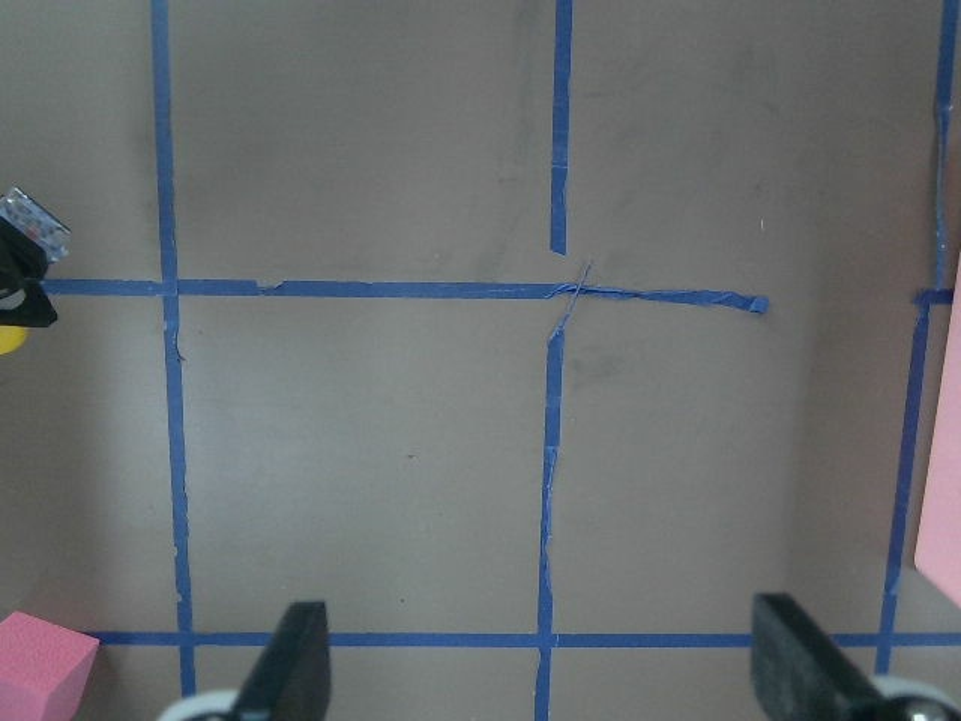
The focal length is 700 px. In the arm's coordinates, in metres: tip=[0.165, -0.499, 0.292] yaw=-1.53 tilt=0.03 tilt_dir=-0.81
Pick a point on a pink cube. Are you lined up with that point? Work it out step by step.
Pink cube: pixel (45, 657)
Going straight down, the gripper lands at: (495, 415)
Error right in the image ≈ -0.286 m
Error up in the image ≈ -0.143 m
Image right, in the arm's axes = (cos(yaw), sin(yaw)) = (cos(-1.53), sin(-1.53)) = (0.041, -0.999)
Image up, in the arm's axes = (-sin(yaw), cos(yaw)) = (0.999, 0.041)
Move = error right × image right + error up × image up = -0.286 × (0.041, -0.999) + (-0.143) × (0.999, 0.041) = (-0.155, 0.280) m
Goal = tip + move = (0.165, -0.499) + (-0.155, 0.280) = (0.010, -0.219) m
Distance to move = √((-0.155)² + 0.280²) = 0.320 m
Lined up (within 0.02 m)? 0.320 ≥ 0.02, so no
